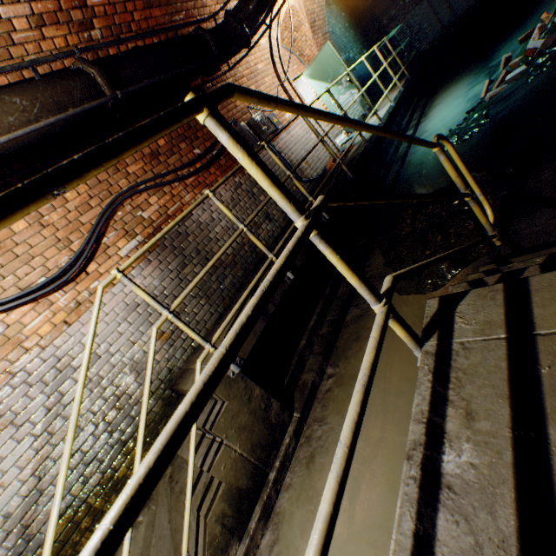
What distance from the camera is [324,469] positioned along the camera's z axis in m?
2.25

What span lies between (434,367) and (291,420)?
204 centimetres

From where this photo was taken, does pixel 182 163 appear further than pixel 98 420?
Yes

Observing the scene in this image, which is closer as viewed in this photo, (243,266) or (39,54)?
(39,54)

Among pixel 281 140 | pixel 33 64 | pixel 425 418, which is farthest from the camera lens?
pixel 281 140

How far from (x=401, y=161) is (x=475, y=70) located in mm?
3948

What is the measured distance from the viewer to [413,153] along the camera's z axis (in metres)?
6.16

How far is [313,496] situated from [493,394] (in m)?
1.90

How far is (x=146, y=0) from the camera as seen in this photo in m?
3.62

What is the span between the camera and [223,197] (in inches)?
188

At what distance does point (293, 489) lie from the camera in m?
2.33

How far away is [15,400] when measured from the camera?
8.66ft

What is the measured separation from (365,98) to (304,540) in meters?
7.22

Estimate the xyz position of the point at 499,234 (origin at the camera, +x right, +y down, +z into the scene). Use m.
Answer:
(1.90, -0.37, 2.39)

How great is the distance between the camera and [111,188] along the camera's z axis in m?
3.61

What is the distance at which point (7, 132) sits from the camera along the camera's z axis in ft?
7.61

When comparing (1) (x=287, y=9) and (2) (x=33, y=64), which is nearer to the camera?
(2) (x=33, y=64)

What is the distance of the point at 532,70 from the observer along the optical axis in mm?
4125

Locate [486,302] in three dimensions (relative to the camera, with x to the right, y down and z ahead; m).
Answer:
(0.82, 0.10, 1.10)

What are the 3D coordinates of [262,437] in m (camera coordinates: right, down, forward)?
(-0.14, 1.44, 2.52)

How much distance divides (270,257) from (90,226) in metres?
2.24

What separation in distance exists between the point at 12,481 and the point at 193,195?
12.5ft

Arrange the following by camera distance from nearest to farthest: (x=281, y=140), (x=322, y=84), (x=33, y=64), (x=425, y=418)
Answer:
1. (x=425, y=418)
2. (x=33, y=64)
3. (x=281, y=140)
4. (x=322, y=84)
